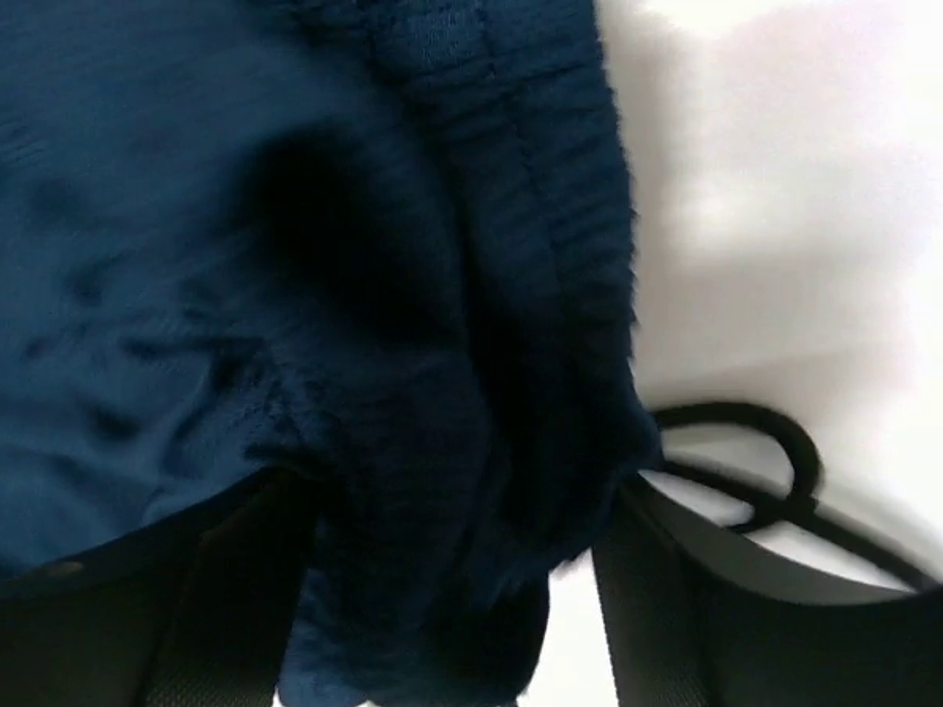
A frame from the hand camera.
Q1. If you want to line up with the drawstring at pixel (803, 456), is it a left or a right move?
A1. Right.

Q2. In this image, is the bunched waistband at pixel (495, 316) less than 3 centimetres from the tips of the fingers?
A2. No.

